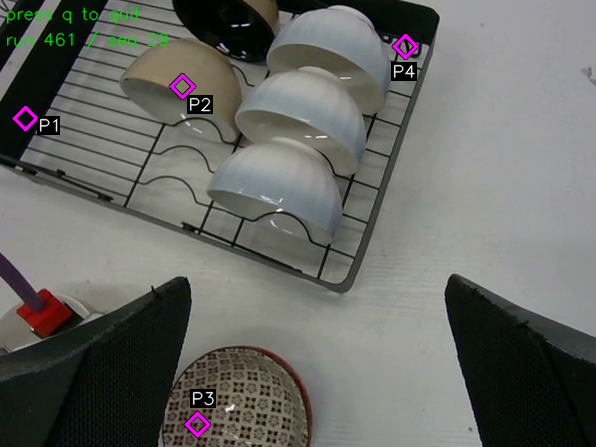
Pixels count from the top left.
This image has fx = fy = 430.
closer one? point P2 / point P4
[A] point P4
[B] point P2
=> B
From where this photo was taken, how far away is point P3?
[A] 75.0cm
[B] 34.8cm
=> B
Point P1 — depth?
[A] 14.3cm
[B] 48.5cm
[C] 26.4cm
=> B
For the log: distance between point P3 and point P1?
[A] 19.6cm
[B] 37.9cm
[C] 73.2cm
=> B
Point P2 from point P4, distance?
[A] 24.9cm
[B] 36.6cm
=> A
